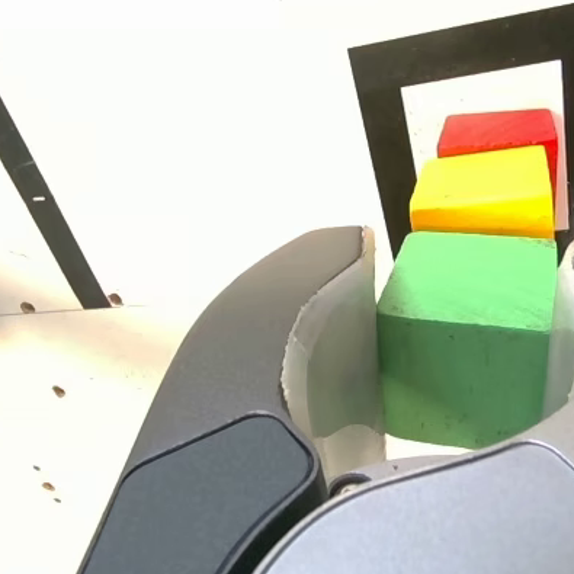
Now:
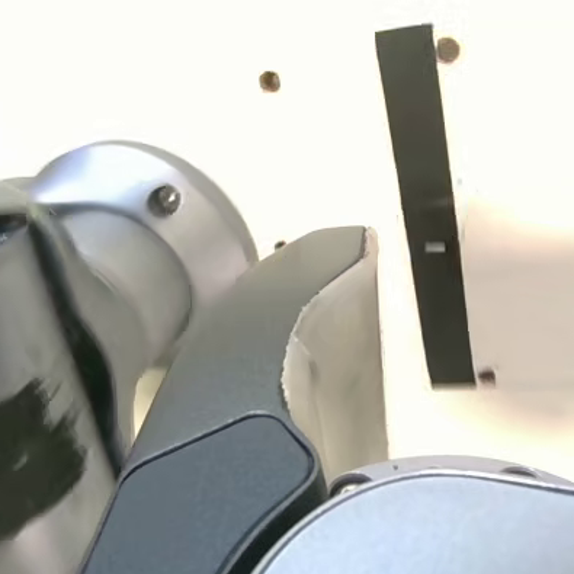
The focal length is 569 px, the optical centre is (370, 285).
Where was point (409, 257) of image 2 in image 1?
[25, 207]
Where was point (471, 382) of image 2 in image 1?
[107, 304]
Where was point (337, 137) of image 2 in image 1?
out of view
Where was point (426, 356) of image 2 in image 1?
[69, 284]
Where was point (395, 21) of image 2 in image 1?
out of view
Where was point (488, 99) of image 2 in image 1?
[23, 83]
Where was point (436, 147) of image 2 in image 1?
[7, 121]
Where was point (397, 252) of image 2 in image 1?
[16, 202]
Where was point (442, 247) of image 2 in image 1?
[42, 198]
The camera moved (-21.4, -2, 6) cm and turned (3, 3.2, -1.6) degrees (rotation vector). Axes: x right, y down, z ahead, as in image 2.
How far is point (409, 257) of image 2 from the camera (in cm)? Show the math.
In image 1: (25, 207)
Lens distortion: small
Corrected for the turn = (25, 207) rotated by (-3, -3.2, 1.6) degrees = (-16, 225)
Disparity in x = -16 − 409 = -425 px
Pixels from centre = -16 − 370 = -386 px
Depth = (focal length × move right − pixels from centre × move ahead) / disparity = (569 × (-21.4) − (-386) × 6) / (-425) = (-12176.6 − (-2316)) / (-425) = -9860.6 / (-425) = 23.2 cm
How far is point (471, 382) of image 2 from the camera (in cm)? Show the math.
In image 1: (107, 304)
Lens distortion: small
Corrected for the turn = (107, 304) rotated by (-3, -3.2, 1.6) degrees = (66, 327)
Disparity in x = 66 − 471 = -405 px
Pixels from centre = 66 − 370 = -304 px
Depth = (focal length × move right − pixels from centre × move ahead) / disparity = (569 × (-21.4) − (-304) × 6) / (-405) = (-12176.6 − (-1824)) / (-405) = -10352.6 / (-405) = 25.6 cm
